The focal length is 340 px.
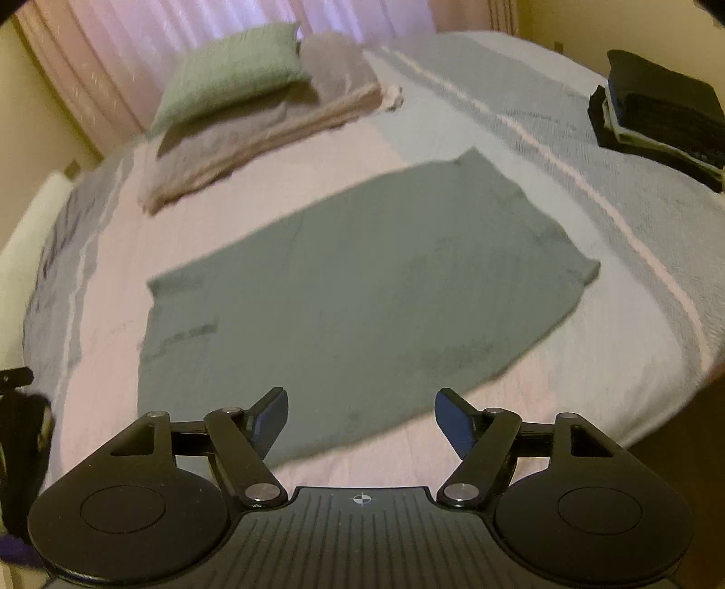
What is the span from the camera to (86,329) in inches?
21.76

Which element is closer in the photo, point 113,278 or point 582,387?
point 582,387

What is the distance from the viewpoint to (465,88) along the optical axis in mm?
688

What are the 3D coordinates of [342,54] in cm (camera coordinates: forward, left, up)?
(72.3, 6.3, 72.4)

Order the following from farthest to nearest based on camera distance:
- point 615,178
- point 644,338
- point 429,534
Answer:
point 615,178
point 644,338
point 429,534

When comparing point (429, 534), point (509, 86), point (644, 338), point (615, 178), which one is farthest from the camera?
point (509, 86)

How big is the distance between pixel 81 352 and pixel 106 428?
0.241 metres

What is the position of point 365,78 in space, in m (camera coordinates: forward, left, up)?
(0.724, -0.002, 0.624)

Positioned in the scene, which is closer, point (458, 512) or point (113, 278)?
point (458, 512)

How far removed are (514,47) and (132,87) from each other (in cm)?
184.8

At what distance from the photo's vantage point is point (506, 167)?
0.519 m

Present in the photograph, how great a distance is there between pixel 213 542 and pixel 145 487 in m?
0.021

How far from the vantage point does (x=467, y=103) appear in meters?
0.647

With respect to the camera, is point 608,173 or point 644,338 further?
point 608,173

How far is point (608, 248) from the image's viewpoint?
1.307 feet

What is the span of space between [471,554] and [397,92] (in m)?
0.922

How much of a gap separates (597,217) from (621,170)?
0.173 m

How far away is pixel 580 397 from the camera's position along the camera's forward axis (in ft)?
1.051

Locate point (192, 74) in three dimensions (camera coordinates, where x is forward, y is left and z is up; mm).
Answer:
(658, 474, 665)

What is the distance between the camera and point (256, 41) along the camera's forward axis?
0.671 metres

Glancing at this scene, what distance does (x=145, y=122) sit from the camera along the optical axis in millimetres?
1379

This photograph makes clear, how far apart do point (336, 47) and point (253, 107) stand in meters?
0.305

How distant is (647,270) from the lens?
1.192ft
